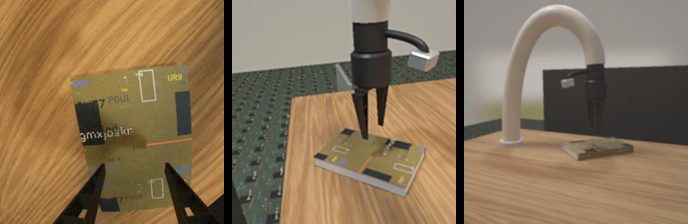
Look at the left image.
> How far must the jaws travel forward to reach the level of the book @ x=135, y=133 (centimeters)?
To be level with the book @ x=135, y=133, the gripper must still advance 5.1 cm.
